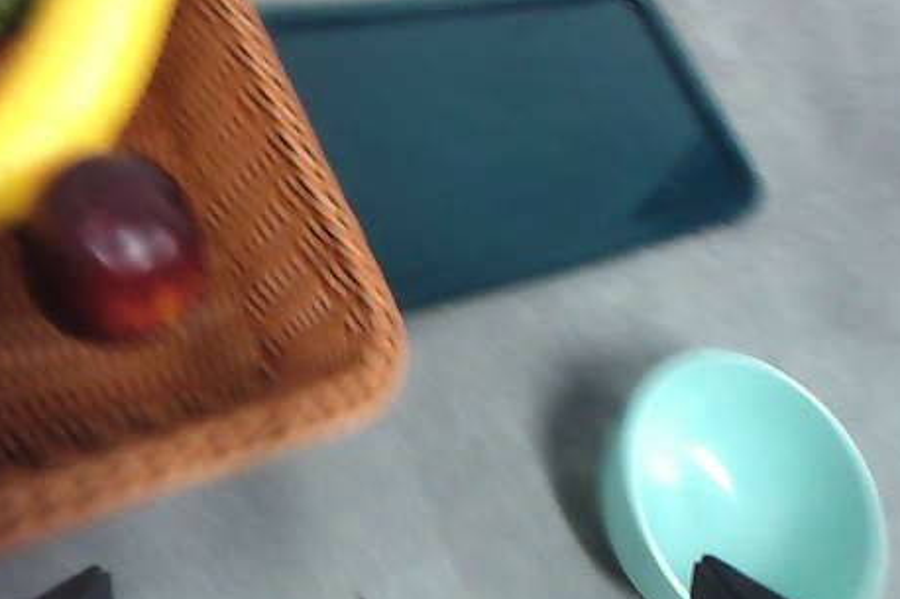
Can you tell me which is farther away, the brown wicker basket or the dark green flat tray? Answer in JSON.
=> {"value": "dark green flat tray"}
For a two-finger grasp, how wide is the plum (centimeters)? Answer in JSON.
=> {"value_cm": 6.0}
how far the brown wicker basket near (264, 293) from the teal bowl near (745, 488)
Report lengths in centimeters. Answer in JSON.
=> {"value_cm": 24.2}
